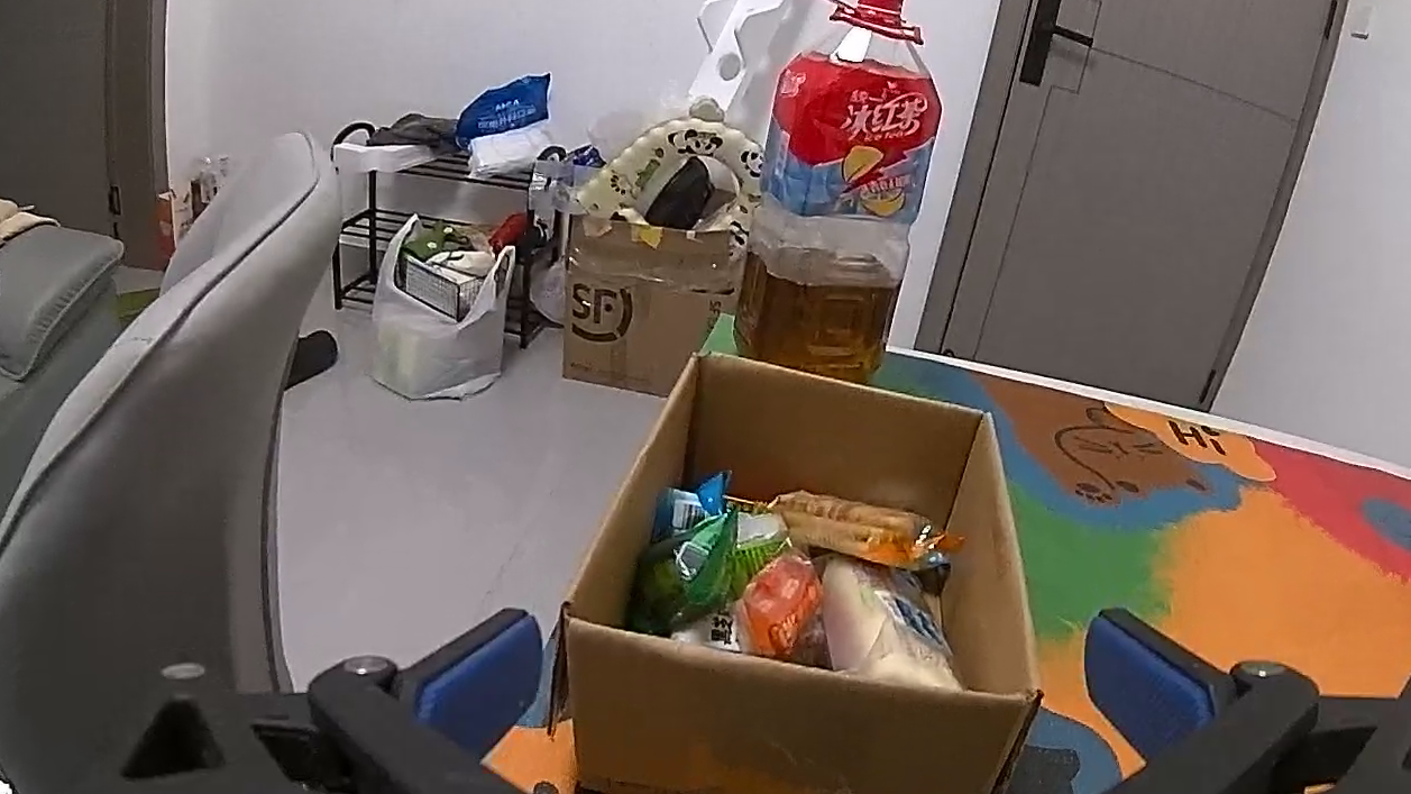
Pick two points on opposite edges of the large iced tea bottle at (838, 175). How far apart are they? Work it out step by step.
Actual size ≈ 10.7 cm
Endpoints: (766, 159), (921, 195)
Size in the image = √((921 - 766)² + (195 - 159)²) = 159 px
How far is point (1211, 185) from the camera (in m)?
1.889
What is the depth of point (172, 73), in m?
1.806
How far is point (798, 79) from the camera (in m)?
0.512
